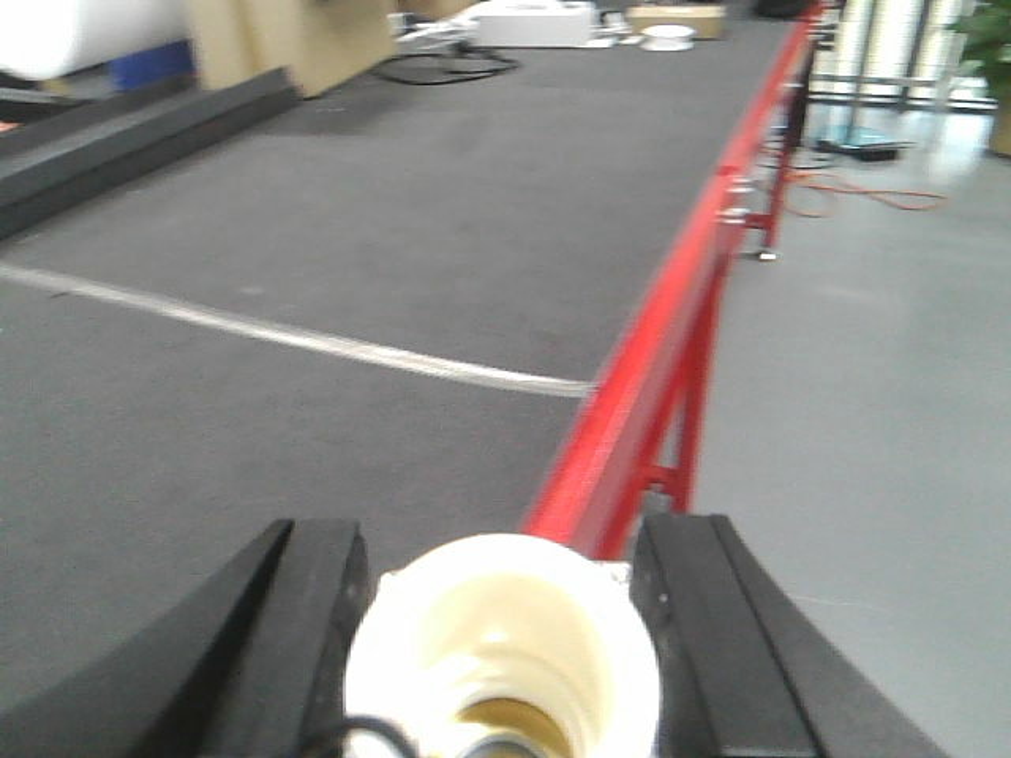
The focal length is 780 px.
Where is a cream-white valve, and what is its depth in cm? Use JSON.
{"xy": [506, 634], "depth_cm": 14.0}
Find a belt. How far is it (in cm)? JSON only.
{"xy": [318, 237], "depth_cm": 106.3}
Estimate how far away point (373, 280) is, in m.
0.950
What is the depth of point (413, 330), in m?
0.839
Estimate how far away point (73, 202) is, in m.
1.212
